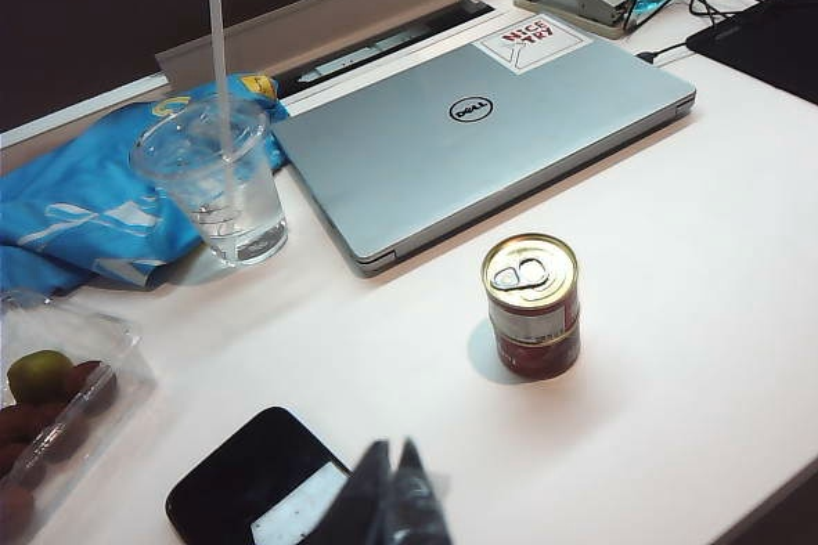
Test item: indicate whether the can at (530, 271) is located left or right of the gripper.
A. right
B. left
A
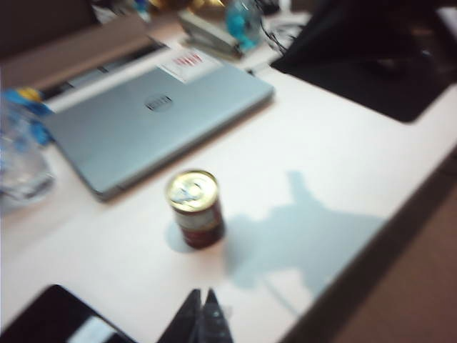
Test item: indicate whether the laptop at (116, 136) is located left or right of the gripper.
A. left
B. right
A
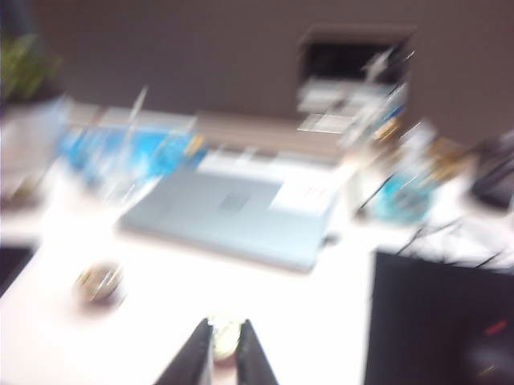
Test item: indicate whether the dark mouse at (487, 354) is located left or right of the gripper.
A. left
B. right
B
